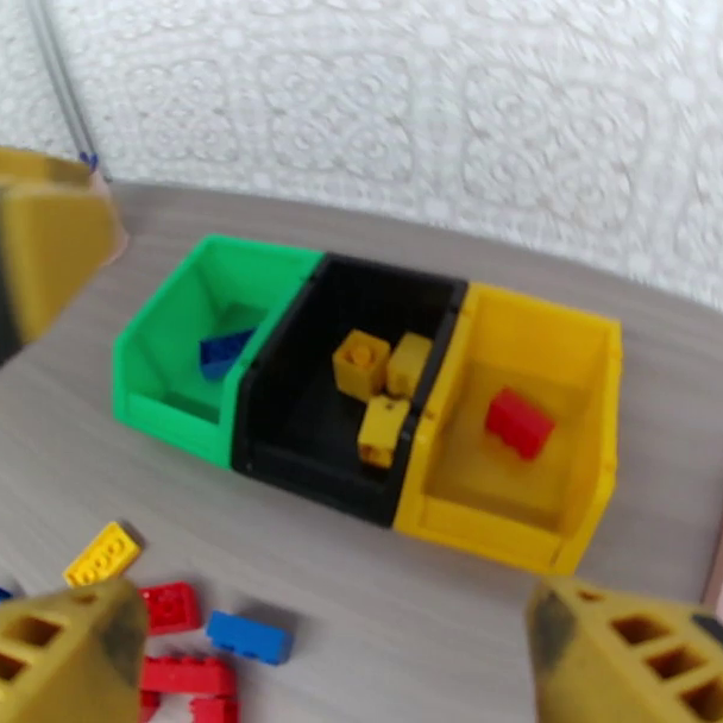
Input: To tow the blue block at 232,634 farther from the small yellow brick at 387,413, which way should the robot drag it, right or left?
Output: left
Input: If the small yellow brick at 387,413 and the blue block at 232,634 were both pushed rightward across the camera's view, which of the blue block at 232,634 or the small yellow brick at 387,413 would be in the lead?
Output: the small yellow brick
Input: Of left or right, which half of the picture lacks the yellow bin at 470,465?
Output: left
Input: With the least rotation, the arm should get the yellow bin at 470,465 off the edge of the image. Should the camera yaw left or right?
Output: left
